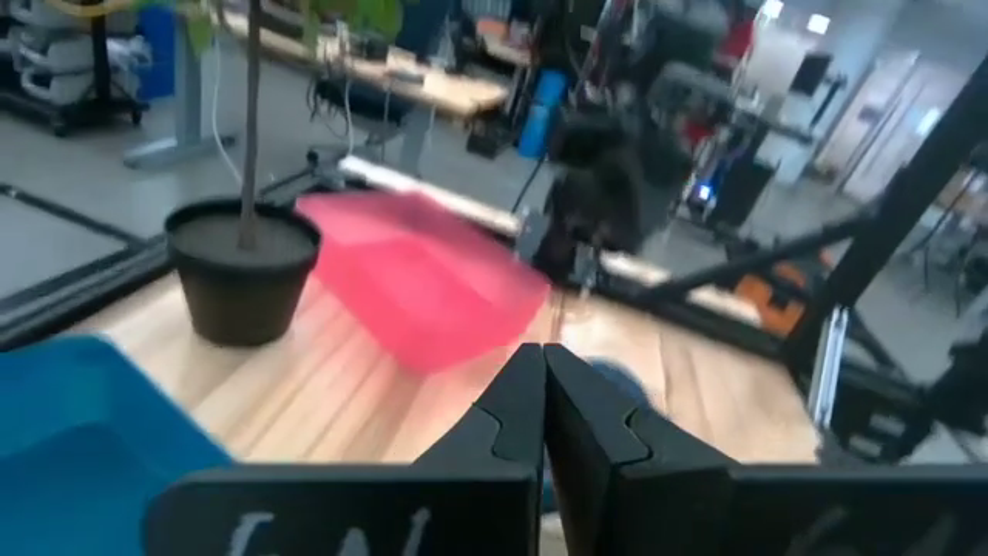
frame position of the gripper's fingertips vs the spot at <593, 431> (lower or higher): higher
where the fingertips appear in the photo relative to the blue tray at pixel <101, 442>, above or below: above
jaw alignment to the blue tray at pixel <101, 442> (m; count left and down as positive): 0.282, 0.162
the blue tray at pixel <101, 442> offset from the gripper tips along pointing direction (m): 0.182
